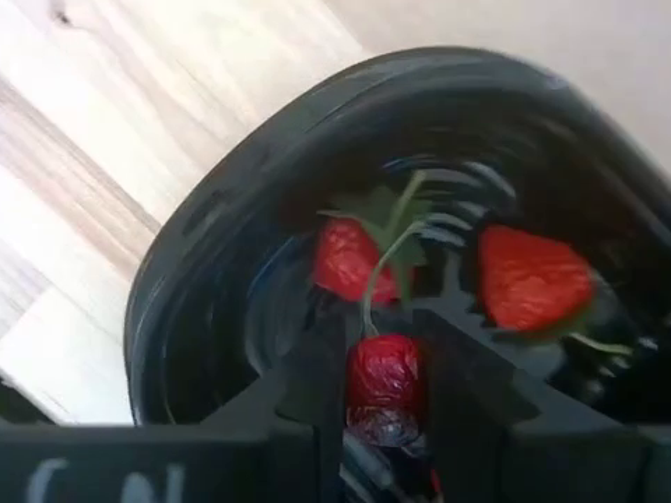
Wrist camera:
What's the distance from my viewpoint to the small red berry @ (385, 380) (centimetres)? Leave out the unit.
8.9
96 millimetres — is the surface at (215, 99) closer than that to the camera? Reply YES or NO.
NO
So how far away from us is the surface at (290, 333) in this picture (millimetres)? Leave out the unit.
158
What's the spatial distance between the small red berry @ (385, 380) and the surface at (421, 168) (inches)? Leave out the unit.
2.8
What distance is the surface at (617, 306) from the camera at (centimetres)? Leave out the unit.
14.1
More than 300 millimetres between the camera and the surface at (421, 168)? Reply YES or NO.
NO
